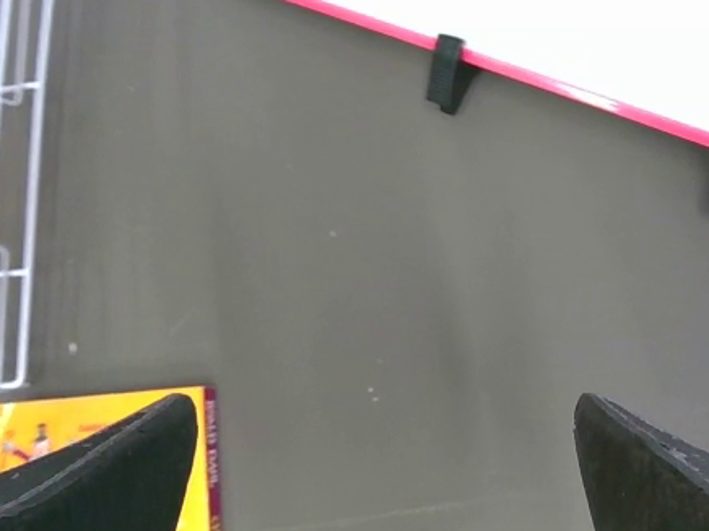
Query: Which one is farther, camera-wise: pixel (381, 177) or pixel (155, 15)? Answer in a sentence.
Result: Of pixel (381, 177) and pixel (155, 15), the one farther from the camera is pixel (155, 15).
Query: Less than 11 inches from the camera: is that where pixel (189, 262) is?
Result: No
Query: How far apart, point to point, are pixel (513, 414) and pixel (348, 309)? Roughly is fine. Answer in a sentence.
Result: From pixel (513, 414) to pixel (348, 309) it is 4 inches.
